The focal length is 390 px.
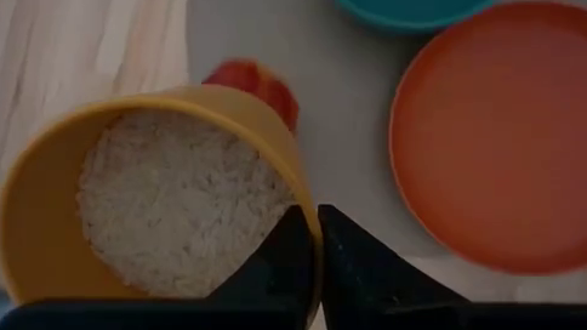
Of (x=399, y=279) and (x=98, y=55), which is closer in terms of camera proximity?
(x=399, y=279)

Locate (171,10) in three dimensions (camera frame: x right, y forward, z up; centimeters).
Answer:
(-10.4, 32.7, 13.1)

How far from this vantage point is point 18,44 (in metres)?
0.335

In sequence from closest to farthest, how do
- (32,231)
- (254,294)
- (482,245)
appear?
(254,294)
(32,231)
(482,245)

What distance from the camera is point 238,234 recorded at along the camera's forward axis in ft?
0.405

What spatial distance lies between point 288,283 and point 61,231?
87 millimetres

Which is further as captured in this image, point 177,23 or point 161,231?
point 177,23

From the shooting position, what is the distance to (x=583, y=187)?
297 millimetres

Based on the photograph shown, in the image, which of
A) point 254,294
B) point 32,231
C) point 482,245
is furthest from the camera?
point 482,245

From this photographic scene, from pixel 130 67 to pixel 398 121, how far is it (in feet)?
0.743

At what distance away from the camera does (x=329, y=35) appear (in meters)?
0.319

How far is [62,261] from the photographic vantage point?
0.114 metres

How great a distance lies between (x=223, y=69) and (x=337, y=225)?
187mm

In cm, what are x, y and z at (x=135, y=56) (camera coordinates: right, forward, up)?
(-13.5, 32.9, 9.3)

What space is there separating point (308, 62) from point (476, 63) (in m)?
0.129

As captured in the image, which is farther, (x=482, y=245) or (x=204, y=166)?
(x=482, y=245)

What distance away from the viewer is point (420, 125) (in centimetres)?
30.6

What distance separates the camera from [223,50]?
1.063 ft

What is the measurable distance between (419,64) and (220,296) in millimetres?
276

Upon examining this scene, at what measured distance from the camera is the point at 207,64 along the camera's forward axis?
32.5 cm

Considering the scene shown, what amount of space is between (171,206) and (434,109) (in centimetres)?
24.2

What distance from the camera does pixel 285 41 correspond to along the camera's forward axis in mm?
321

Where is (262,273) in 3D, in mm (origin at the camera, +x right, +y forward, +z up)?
(-5, 68, -19)
